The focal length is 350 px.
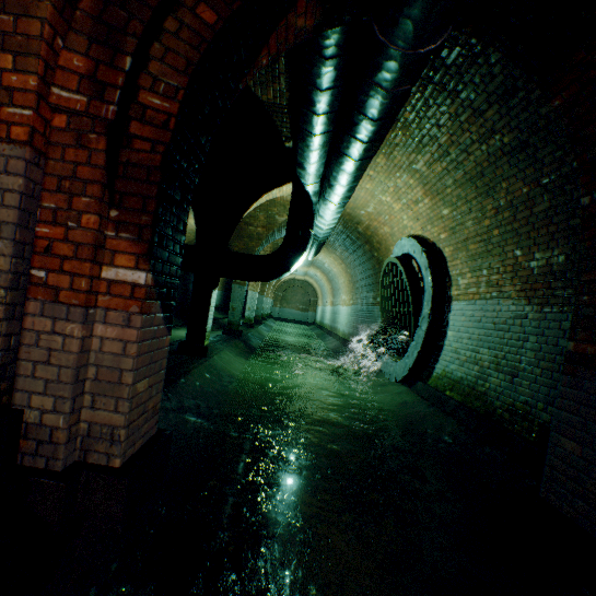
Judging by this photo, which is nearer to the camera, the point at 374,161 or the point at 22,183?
the point at 22,183

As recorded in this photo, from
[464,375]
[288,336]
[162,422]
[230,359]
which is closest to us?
[162,422]

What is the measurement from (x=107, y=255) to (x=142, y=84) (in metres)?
1.08

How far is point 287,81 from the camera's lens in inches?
196

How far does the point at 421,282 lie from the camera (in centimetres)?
812

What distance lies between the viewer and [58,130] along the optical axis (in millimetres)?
2060

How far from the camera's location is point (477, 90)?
14.1 ft

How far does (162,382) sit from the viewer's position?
110 inches

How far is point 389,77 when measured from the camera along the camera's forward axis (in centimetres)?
317

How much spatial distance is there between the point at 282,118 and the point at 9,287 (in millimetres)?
4984

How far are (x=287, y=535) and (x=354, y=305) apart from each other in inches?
530

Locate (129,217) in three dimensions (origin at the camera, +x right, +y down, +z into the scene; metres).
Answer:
(-1.08, -0.51, 2.21)

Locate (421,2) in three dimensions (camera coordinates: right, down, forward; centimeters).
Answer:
(80, -191, 243)

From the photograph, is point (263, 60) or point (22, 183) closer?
point (22, 183)

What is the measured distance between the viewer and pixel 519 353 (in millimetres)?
4516

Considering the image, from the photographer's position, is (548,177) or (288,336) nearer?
(548,177)

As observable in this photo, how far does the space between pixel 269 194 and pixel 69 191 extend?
6448 millimetres

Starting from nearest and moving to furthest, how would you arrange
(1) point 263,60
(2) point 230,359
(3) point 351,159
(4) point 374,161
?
(1) point 263,60 → (3) point 351,159 → (4) point 374,161 → (2) point 230,359

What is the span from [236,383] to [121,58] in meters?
5.50

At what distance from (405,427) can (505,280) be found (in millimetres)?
2636

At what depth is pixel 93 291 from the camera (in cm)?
211

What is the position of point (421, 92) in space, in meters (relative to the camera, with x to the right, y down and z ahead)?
(1.59, -2.65, 4.78)

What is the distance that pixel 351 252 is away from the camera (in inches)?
555
